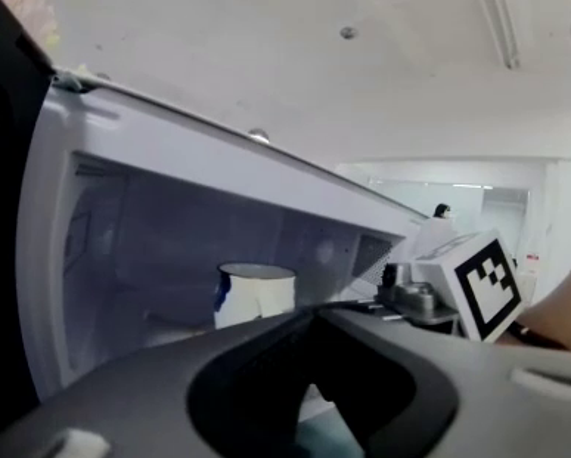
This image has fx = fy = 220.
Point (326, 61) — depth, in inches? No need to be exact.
around 121 inches
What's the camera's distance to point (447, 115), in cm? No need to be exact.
around 238 centimetres
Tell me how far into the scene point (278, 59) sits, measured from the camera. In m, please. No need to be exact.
around 3.32 metres
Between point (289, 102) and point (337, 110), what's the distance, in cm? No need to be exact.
around 124 centimetres
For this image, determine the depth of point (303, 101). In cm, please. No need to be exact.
around 452 centimetres
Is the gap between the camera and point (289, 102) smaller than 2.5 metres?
no
